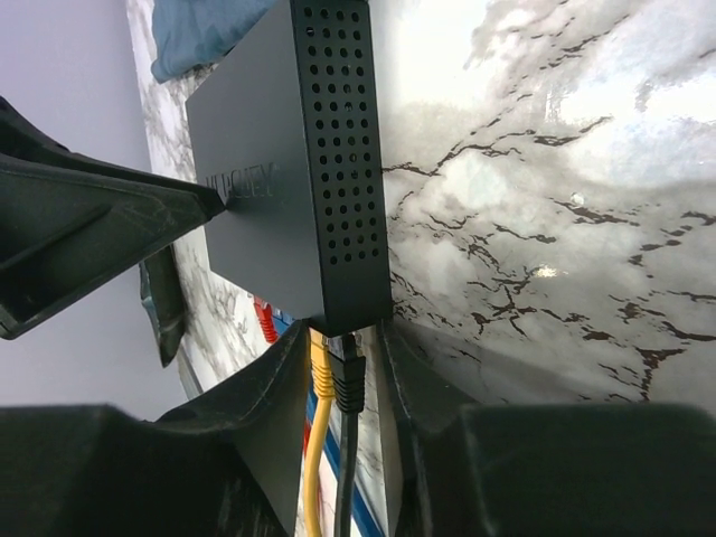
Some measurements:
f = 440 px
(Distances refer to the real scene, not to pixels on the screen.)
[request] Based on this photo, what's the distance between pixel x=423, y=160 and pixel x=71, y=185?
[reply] My estimate is 13.4 centimeters.
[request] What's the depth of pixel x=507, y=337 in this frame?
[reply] Close to 10.6 centimeters.
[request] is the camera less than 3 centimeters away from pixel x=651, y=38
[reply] No
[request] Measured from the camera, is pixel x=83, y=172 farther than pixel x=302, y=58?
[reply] Yes
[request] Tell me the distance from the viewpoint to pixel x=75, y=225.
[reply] The camera is 16.6 centimeters from pixel x=75, y=225.
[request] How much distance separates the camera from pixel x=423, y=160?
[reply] Estimated at 12.1 centimeters.
